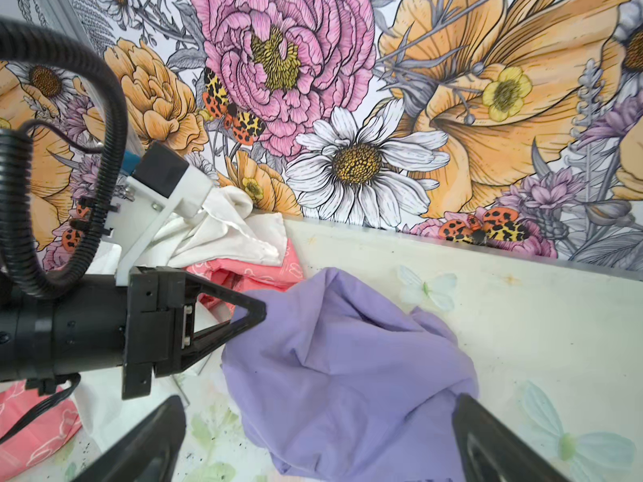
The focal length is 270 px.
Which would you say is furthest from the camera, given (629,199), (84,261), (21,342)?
(629,199)

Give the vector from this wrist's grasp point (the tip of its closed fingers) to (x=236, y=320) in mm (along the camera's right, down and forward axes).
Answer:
(-70, 8, 132)

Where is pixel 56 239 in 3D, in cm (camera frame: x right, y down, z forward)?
(-63.3, -0.3, 63.6)

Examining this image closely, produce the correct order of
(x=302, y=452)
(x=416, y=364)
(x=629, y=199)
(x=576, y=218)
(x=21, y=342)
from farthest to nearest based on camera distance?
(x=576, y=218), (x=629, y=199), (x=416, y=364), (x=302, y=452), (x=21, y=342)

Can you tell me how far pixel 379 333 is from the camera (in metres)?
0.296

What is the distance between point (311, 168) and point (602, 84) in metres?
0.455

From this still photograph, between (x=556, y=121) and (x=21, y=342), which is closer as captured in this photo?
(x=21, y=342)

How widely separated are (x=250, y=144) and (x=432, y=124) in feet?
1.275

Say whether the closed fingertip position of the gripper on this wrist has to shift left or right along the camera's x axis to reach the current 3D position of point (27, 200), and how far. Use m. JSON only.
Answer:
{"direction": "left", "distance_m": 0.117}

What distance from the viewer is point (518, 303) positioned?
433mm

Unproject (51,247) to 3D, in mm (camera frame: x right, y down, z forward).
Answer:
(-639, 14, 629)

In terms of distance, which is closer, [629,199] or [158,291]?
[158,291]

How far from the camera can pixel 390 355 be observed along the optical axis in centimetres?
29.0

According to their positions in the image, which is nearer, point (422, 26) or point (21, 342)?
point (21, 342)

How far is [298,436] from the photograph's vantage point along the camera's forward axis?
0.838 feet

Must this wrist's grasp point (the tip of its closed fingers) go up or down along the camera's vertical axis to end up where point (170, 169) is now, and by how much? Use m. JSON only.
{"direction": "up", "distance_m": 0.100}

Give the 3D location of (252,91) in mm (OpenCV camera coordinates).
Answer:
(-138, -278, 552)

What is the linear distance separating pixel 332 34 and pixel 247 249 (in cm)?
35.5

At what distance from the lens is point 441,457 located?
26.6 cm

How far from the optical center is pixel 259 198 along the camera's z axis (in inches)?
28.19

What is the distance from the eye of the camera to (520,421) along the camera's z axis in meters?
0.314

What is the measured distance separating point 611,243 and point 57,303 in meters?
0.721

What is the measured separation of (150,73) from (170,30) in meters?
0.122

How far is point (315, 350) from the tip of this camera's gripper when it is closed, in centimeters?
20.5

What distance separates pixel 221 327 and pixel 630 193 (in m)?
0.601

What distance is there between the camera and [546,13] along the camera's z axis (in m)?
0.351

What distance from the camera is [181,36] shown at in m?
0.542
